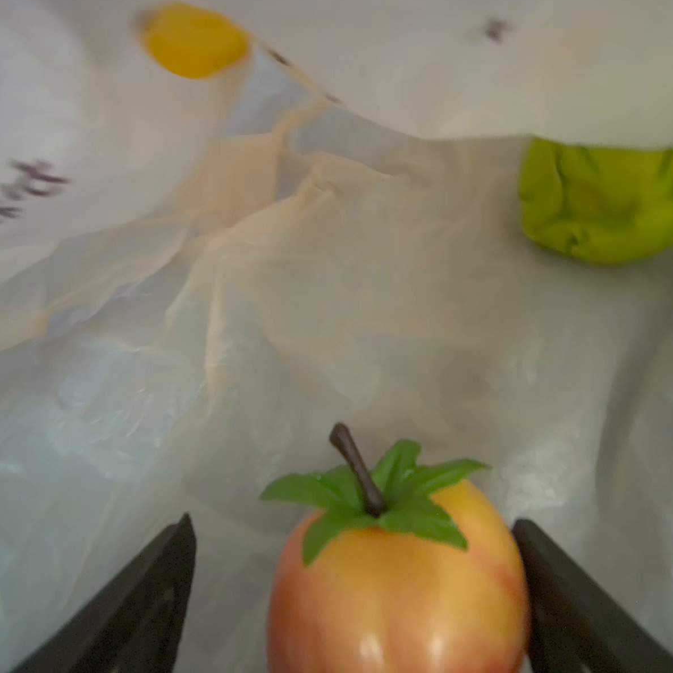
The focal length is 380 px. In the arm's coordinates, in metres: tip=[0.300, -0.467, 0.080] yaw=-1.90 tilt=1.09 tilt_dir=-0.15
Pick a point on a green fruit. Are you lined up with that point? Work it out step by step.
Green fruit: at (611, 203)
Spot straight below the gripper: (338, 549)
Error right in the picture ~ 0.095 m
Error up in the picture ~ 0.094 m
Picture right, in the arm's axes = (cos(yaw), sin(yaw)) = (cos(-1.90), sin(-1.90)) = (-0.323, -0.946)
Picture up, in the arm's axes = (-sin(yaw), cos(yaw)) = (0.946, -0.323)
Move = error right * picture right + error up * picture up = 0.095 * (-0.323, -0.946) + 0.094 * (0.946, -0.323) = (0.058, -0.120) m
Goal = tip + move = (0.300, -0.467) + (0.058, -0.120) = (0.358, -0.587) m
Distance to move = sqrt(0.058**2 + (-0.120)**2) = 0.133 m
Lined up (within 0.02 m)? 0.133 >= 0.02, so no
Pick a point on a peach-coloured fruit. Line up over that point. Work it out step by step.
Peach-coloured fruit: at (399, 594)
Spot straight below the gripper: (338, 549)
Error right in the picture ~ 0.018 m
Error up in the picture ~ -0.010 m
Picture right, in the arm's axes = (cos(yaw), sin(yaw)) = (cos(-1.90), sin(-1.90)) = (-0.323, -0.946)
Picture up, in the arm's axes = (-sin(yaw), cos(yaw)) = (0.946, -0.323)
Move = error right * picture right + error up * picture up = 0.018 * (-0.323, -0.946) + (-0.010) * (0.946, -0.323) = (-0.015, -0.014) m
Goal = tip + move = (0.300, -0.467) + (-0.015, -0.014) = (0.285, -0.481) m
Distance to move = sqrt((-0.015)**2 + (-0.014)**2) = 0.021 m
Lined up before moving (within 0.02 m)? 0.021 >= 0.02, so no
